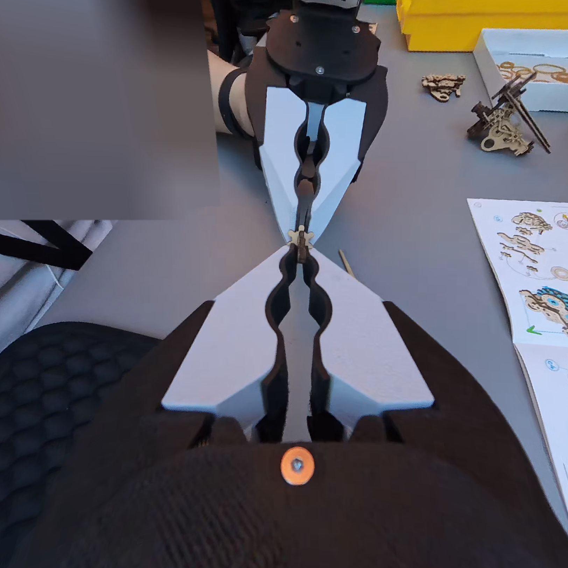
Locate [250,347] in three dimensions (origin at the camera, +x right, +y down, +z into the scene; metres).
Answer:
(-0.009, 0.017, 0.080)

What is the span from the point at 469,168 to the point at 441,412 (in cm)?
33.3

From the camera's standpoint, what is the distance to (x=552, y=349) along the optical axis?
0.627ft

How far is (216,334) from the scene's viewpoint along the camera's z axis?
3.32 inches

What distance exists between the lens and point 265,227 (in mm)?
277

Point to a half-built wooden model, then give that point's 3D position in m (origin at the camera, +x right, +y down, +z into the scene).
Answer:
(505, 126), at (0.245, -0.174, 0.287)

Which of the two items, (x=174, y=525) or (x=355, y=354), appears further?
(x=355, y=354)

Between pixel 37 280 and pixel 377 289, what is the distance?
281 mm

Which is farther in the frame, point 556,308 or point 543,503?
point 556,308

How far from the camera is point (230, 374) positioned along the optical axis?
73 mm

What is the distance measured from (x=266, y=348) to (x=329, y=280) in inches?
1.47

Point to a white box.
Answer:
(541, 67)

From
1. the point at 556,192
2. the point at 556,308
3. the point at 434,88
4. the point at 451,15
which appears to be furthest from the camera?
the point at 451,15

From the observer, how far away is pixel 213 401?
0.221 feet

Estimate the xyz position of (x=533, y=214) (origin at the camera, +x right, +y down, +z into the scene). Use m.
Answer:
(0.243, -0.067, 0.255)

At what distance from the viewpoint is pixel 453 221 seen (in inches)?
10.25

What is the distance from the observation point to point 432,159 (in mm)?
309

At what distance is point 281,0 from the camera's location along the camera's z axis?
92.1 centimetres

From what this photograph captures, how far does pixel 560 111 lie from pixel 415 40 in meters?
0.256
